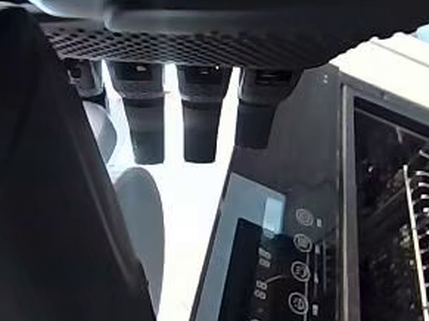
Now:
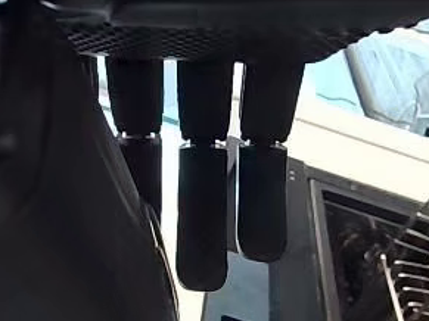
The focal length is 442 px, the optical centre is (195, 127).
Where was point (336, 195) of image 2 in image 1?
[367, 102]
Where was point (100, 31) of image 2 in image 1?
on the gripper
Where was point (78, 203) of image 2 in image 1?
on the gripper
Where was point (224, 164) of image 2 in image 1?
out of view
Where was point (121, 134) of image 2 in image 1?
out of view
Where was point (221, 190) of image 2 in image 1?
hidden
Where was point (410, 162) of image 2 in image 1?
out of view
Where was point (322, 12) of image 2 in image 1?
on the gripper
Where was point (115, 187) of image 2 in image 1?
on the gripper
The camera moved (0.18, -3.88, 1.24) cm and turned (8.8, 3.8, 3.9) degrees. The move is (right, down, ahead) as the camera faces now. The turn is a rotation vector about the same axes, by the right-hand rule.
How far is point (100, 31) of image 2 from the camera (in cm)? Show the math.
Same point in image 1: it moves with the camera, so can't triangulate
Estimated depth ≈ 8.0 cm
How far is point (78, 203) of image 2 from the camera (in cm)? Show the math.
Same point in image 1: it moves with the camera, so can't triangulate
Estimated depth ≈ 6.1 cm
